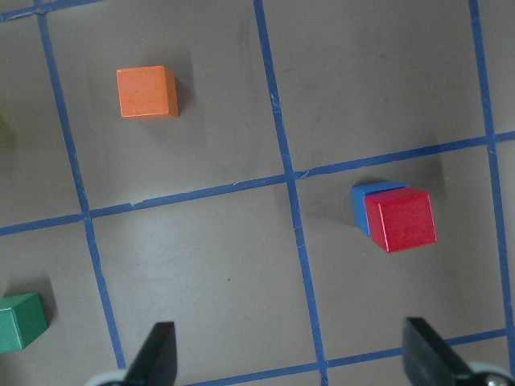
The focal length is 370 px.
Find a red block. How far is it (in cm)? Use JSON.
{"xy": [401, 221], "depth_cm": 34.7}
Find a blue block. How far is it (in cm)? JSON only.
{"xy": [360, 192], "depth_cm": 40.7}
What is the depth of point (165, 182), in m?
0.441
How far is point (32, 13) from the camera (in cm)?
41.9
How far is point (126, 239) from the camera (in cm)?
44.9
